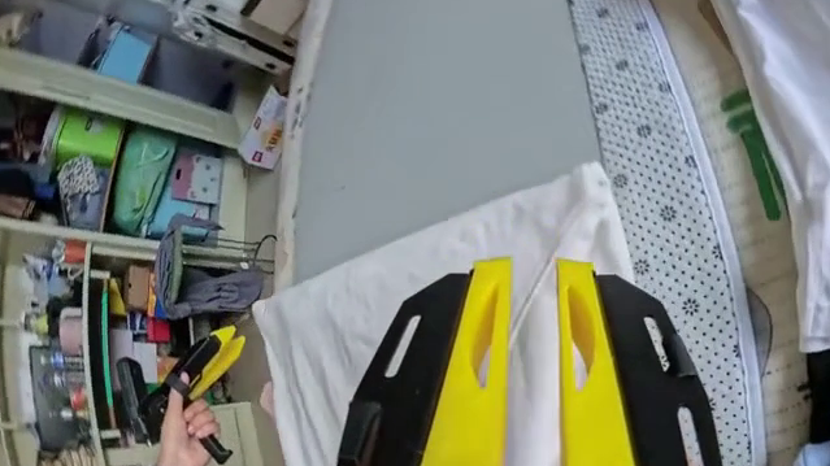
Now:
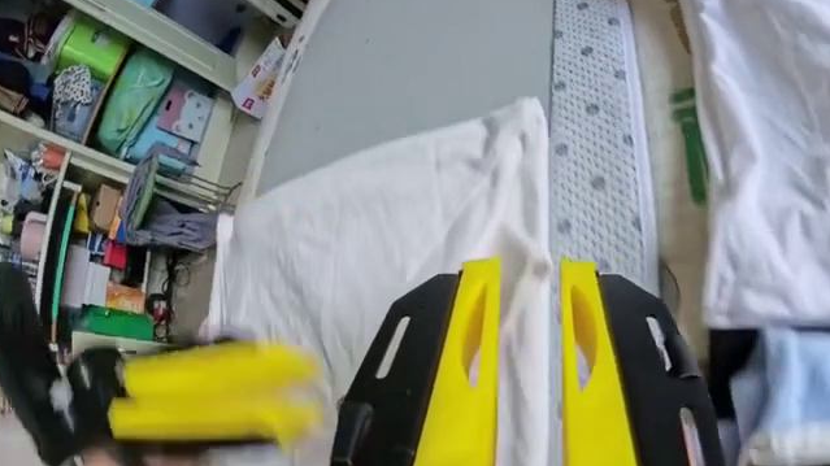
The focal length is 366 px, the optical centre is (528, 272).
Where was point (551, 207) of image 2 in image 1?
[627, 248]
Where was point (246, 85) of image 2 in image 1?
[250, 138]
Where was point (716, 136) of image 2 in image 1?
[785, 149]
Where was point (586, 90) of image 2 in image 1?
[632, 109]
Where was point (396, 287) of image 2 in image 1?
hidden
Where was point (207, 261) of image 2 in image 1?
[247, 318]
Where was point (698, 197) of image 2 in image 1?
[773, 215]
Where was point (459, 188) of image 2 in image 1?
[518, 240]
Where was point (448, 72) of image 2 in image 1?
[473, 108]
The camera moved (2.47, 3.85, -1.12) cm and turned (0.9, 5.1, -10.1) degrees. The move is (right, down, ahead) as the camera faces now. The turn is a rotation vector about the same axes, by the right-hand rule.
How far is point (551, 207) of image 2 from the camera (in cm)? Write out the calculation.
Same point in image 1: (627, 248)
Lens distortion: small
Without the rotation = (627, 248) rotated by (-0.9, -5.1, 10.1) degrees = (595, 269)
Parallax in y = 269 - 207 = 62 px
Pixels from centre = 269 - 272 = -3 px
Depth = (focal length * move down - pixels from centre * move ahead) / parallax = (366 * 3.85 - (-3) * (-1.12)) / 62 = (1409.1 - 3.36) / 62 = 1405.74 / 62 = 22.7 cm
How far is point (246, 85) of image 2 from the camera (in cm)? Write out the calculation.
Same point in image 1: (250, 138)
Lens distortion: too large to triangulate
Estimated depth ≈ 117.2 cm
